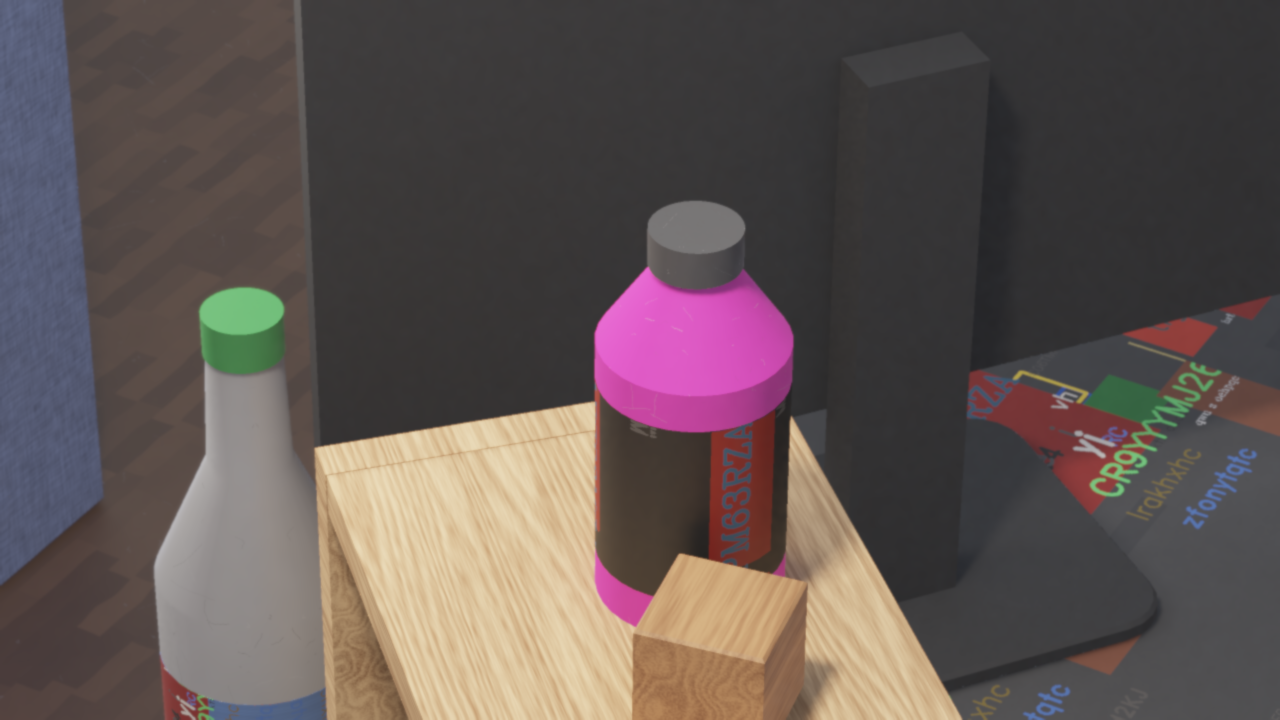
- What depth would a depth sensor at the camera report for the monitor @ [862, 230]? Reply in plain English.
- About 1.7 m.
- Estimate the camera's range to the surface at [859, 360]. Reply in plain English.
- I'd say 1.7 m.
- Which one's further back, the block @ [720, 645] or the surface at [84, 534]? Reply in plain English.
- It would be the surface at [84, 534].
